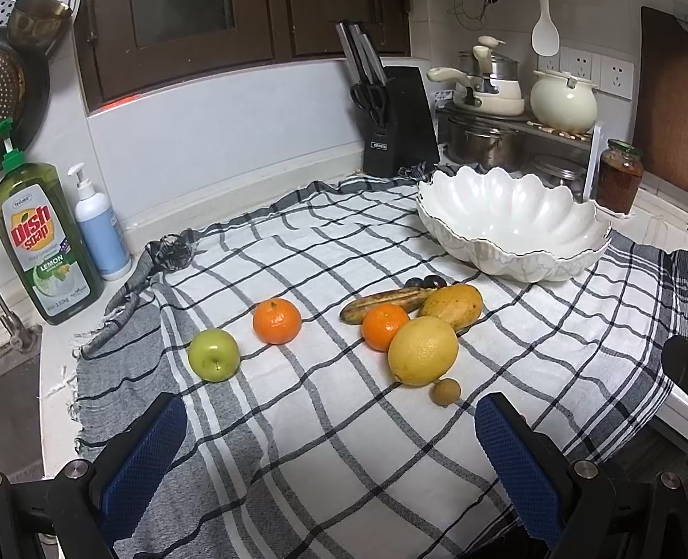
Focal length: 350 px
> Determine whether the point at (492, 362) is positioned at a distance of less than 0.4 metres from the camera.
yes
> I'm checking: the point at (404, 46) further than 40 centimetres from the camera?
yes
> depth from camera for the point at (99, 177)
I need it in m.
0.443 metres
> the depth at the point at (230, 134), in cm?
56.2 centimetres
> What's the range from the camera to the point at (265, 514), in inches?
8.0 inches
